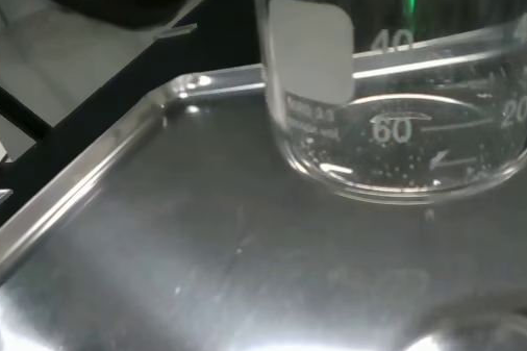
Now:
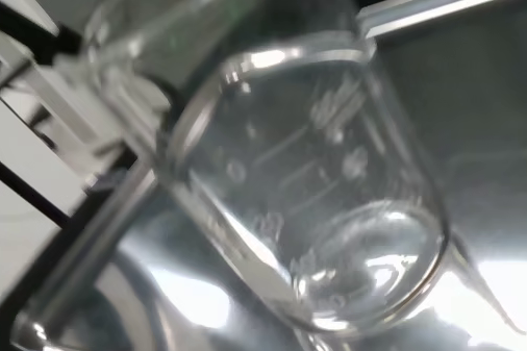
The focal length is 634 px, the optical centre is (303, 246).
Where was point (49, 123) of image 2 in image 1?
out of view
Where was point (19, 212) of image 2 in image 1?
out of view
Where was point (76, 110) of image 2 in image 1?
out of view
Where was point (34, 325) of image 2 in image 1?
out of view
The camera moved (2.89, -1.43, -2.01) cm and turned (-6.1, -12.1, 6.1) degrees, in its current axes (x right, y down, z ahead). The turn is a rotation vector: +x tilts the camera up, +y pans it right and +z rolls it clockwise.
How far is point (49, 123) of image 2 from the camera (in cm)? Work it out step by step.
In image 1: out of view, so can't triangulate
Estimated depth ≈ 287.6 cm
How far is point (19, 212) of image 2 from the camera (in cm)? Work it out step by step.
In image 1: out of view, so can't triangulate
Estimated depth ≈ 230.2 cm
